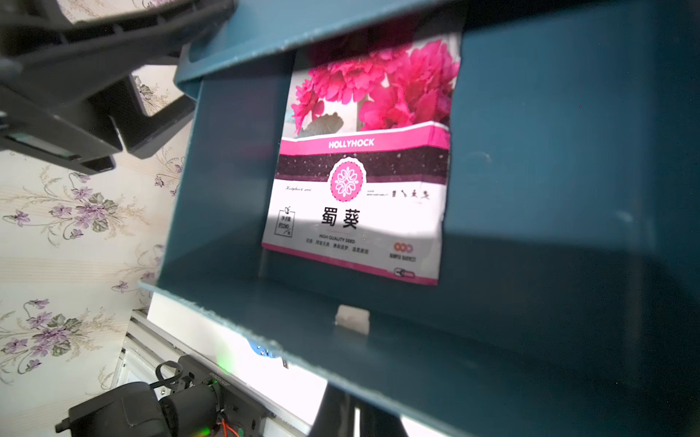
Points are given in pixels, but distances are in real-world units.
Straight-line distance, the spot at pixel (399, 60) to the spot at pixel (533, 73): 6 centimetres.
Between the spot at pixel (226, 147) and the spot at pixel (533, 73), the lens is nearest to the spot at pixel (533, 73).
Of the spot at pixel (399, 60) and the spot at pixel (67, 330), the one with the larger depth is the spot at pixel (67, 330).
